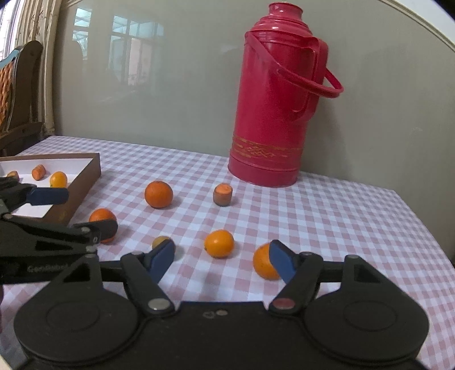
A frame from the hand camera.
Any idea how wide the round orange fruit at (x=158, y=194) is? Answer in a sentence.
The round orange fruit at (x=158, y=194) is approximately 42 mm in width.
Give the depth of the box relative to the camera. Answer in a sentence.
The box sits 298 mm from the camera.
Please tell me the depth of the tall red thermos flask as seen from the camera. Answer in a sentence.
The z-distance from the camera to the tall red thermos flask is 253 mm.
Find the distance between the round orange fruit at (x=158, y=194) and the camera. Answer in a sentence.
The distance from the camera to the round orange fruit at (x=158, y=194) is 287 mm.
